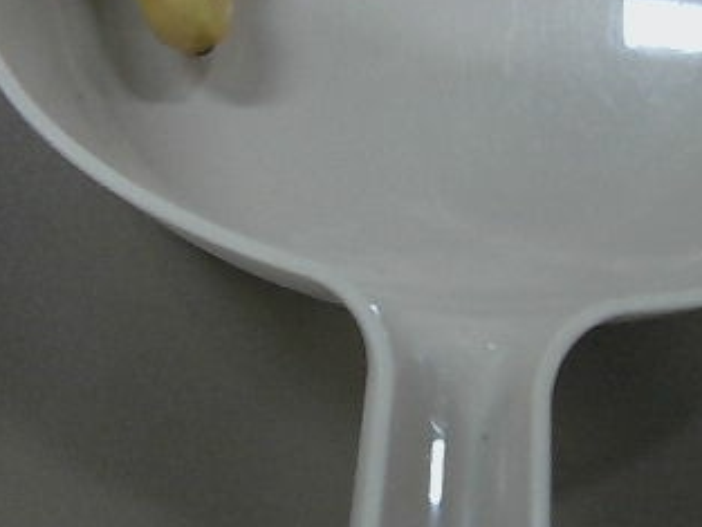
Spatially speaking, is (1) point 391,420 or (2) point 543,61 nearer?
(1) point 391,420

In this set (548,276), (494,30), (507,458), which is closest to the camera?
(507,458)

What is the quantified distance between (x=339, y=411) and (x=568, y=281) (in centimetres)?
5.9

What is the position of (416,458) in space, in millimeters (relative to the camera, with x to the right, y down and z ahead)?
(11, 33, 176)

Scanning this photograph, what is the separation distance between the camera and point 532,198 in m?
0.24

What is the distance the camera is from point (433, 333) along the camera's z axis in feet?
0.60

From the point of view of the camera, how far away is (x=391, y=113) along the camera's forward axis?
0.25 meters

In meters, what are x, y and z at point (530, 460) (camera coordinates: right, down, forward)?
(0.030, 0.033, 0.176)

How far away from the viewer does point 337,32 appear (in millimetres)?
251

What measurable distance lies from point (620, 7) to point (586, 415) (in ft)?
0.33

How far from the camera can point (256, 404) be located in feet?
0.77

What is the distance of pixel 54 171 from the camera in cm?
24.8

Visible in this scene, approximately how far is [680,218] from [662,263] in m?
0.01

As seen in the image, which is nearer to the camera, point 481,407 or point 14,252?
point 481,407

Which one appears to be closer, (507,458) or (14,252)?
(507,458)

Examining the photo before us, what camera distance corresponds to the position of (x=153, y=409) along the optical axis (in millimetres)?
236

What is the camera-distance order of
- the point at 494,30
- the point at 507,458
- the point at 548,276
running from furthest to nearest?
the point at 494,30 → the point at 548,276 → the point at 507,458

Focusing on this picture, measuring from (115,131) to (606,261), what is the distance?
0.12m

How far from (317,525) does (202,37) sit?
11.0 cm

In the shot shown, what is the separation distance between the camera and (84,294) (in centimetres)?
24.1

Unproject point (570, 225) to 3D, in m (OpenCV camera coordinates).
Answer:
(0.051, -0.009, 0.240)

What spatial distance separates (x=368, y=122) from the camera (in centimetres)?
24.5

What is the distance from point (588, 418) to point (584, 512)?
0.02 metres
